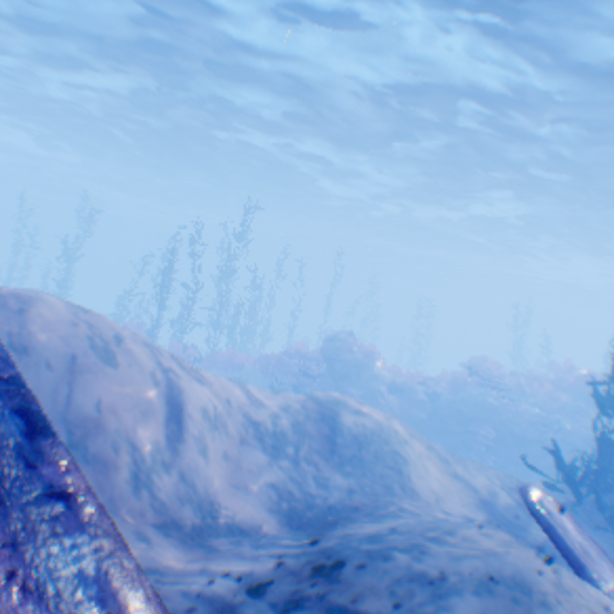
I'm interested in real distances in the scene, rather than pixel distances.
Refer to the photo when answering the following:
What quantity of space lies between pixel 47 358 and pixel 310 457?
3.80 metres

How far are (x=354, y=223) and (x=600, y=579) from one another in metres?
51.0

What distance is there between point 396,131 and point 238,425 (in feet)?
75.3

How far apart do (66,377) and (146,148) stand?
39.3 meters

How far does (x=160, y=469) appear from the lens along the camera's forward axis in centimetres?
735

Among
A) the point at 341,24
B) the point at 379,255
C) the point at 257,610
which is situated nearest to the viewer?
the point at 257,610

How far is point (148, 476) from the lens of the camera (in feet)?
23.5

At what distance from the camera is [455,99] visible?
24.3 metres

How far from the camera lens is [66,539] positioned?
3996 millimetres

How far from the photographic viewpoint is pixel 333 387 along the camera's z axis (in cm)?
2421

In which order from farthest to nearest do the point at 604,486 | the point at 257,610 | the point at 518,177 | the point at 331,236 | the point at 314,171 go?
the point at 331,236, the point at 314,171, the point at 518,177, the point at 604,486, the point at 257,610

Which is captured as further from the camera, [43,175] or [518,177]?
[43,175]

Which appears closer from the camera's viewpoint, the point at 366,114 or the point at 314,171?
the point at 366,114

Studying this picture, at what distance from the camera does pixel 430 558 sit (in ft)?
19.5

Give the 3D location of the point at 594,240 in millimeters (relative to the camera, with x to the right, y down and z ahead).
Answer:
(18076, -4486, 43959)

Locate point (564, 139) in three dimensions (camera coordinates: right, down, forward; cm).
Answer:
(988, -661, 2627)

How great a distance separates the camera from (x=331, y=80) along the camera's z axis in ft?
81.2

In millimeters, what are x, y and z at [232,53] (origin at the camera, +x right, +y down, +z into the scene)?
(-2798, -9433, 23865)

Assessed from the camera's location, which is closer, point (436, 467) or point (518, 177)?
point (436, 467)

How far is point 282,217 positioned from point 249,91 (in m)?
34.5

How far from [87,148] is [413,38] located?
34531mm

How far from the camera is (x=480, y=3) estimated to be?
17.1 metres

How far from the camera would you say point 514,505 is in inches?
420
